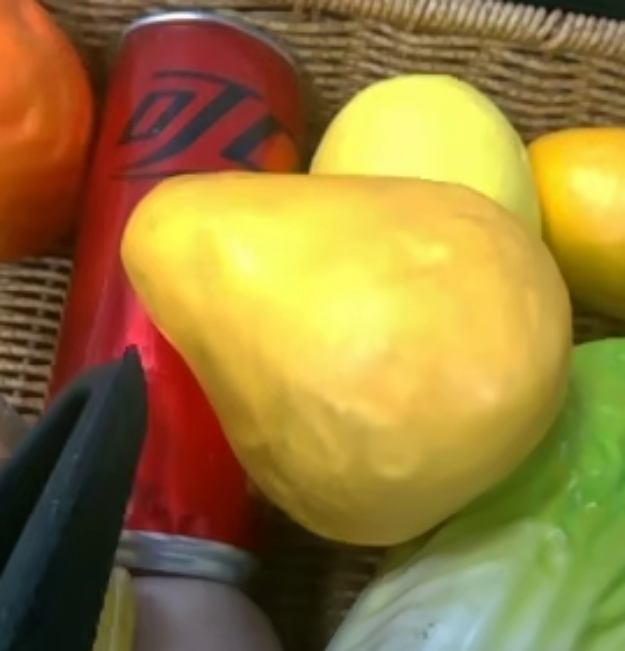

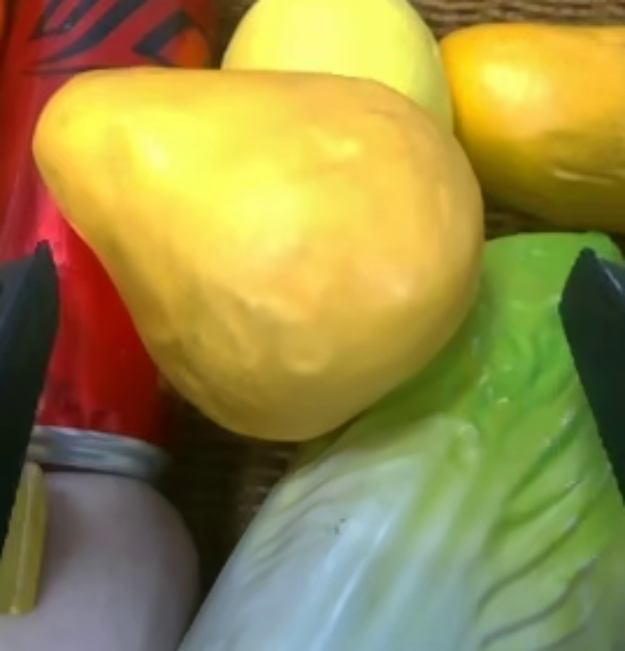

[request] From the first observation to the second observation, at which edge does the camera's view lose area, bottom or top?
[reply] top
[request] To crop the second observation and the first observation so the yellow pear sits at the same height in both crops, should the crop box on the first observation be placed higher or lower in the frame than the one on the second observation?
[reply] lower
